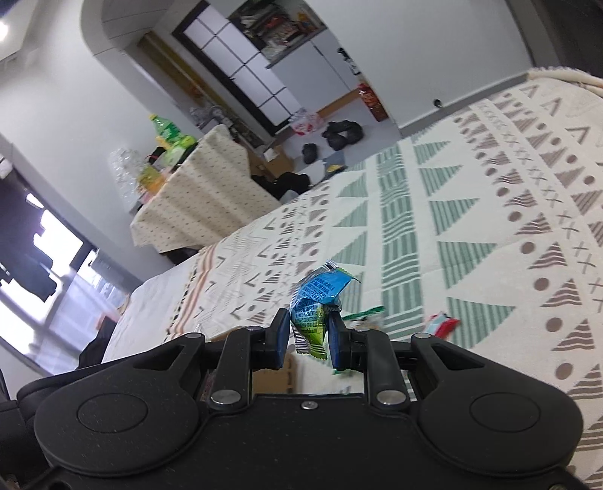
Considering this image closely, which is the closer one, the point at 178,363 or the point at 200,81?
the point at 178,363

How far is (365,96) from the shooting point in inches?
61.91

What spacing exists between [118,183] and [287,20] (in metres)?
2.200

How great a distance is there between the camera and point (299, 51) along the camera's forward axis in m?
2.040

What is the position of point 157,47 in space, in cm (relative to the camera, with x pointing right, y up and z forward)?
(-174.0, 228.2, 225.0)

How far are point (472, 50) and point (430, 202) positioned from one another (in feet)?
4.056

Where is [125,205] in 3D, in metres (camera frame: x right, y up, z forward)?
(-1.199, 0.270, 1.533)

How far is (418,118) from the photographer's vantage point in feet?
4.324

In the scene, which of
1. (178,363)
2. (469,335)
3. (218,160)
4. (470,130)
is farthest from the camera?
(218,160)

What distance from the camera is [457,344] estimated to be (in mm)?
224

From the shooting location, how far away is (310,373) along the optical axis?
1.034 feet

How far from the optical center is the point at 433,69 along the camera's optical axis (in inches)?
42.92

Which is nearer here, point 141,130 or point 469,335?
point 469,335

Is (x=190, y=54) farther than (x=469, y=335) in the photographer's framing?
Yes

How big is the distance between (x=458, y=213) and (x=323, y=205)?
0.295 metres

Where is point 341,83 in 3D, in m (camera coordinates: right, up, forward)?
(0.288, 1.482, 2.222)

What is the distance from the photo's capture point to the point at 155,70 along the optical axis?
2.414 metres

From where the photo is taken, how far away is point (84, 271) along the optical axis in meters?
2.132

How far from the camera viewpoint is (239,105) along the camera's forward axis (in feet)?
9.651

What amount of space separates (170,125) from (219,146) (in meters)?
0.242

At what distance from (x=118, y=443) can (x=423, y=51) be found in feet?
4.973

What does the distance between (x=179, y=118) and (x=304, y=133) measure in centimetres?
118.5

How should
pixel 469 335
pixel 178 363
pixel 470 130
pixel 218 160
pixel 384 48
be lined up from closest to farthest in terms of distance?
pixel 178 363, pixel 469 335, pixel 470 130, pixel 218 160, pixel 384 48
